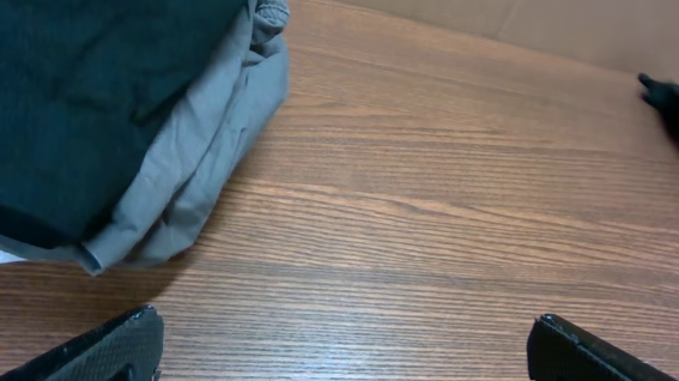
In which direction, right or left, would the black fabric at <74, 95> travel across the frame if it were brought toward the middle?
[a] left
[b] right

b

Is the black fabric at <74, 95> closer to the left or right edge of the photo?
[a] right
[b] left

b

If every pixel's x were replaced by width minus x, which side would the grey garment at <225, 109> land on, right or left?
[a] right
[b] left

a

